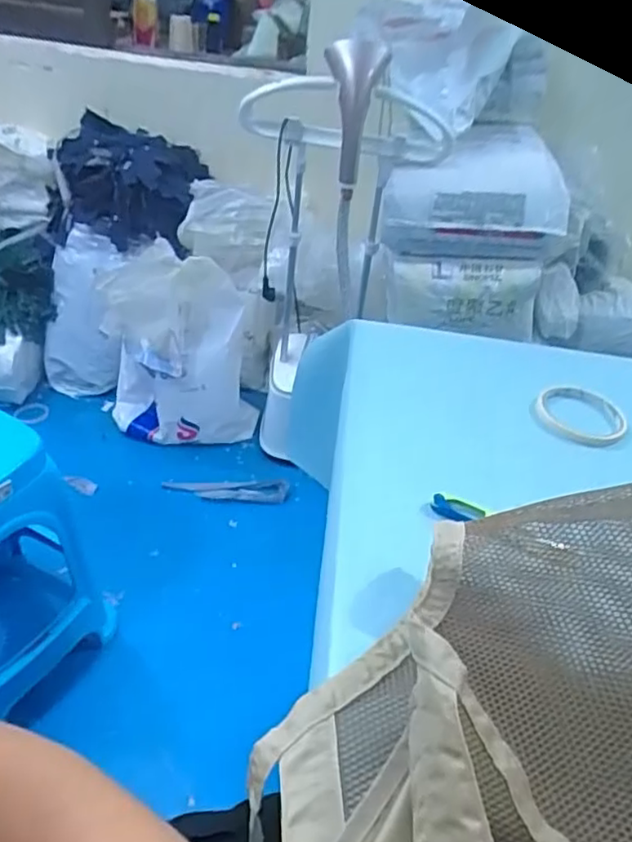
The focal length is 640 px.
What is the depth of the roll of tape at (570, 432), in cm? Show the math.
Opposite edges: (535, 401), (627, 432)
Actual span ~ 10.0 cm
Span in the image = sqrt((627 - 535)**2 + (432 - 401)**2) = 97 px
Depth = focal length * actual span / span in the image = 640 * 10.0 / 97 = 66.0 cm
